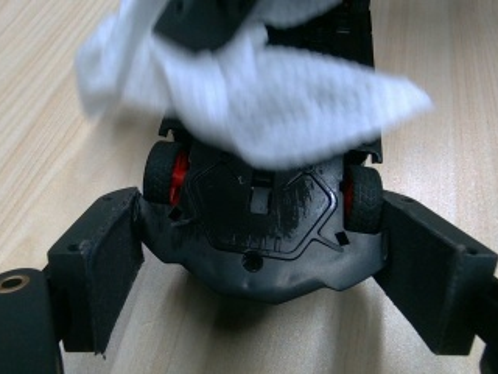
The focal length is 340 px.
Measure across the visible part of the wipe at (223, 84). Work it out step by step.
Real span ≈ 10.0 cm
Edges: (78, 84), (414, 84)
Span in pixels = 414 − 78 = 336 px
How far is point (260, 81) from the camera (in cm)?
8.2
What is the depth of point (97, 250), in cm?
6.4
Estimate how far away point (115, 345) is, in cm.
10.8
